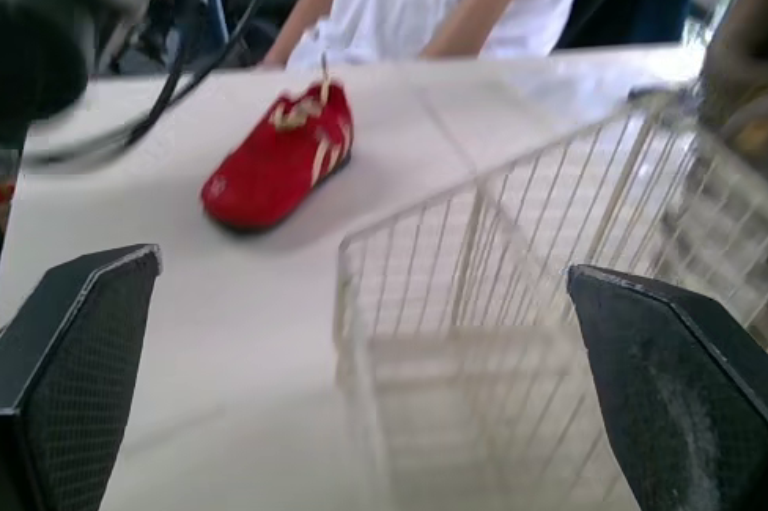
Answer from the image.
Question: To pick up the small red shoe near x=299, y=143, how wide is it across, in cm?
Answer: 7cm

